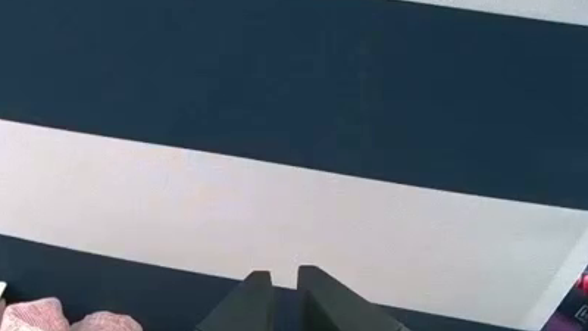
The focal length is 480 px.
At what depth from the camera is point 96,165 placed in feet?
0.62

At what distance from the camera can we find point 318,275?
9.7cm

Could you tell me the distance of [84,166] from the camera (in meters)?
0.19

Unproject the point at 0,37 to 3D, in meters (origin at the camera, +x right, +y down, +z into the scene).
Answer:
(-0.108, -0.047, 0.169)

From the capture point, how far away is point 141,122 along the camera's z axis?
181 millimetres

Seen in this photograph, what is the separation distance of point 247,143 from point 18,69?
0.300 ft

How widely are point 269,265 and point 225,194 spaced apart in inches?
1.56

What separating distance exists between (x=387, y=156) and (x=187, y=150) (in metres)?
0.08

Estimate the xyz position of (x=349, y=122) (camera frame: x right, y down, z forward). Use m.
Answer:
(0.019, -0.015, 0.176)

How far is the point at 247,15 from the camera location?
0.16 m

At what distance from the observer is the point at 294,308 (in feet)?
0.71

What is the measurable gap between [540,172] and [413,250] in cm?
5.4

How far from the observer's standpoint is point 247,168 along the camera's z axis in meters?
0.19

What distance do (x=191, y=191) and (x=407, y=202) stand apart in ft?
0.28

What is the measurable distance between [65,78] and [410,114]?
5.02 inches

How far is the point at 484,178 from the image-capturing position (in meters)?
0.18

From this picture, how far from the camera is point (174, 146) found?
18.4cm

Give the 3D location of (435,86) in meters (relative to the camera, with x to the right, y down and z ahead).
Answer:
(0.047, -0.026, 0.169)
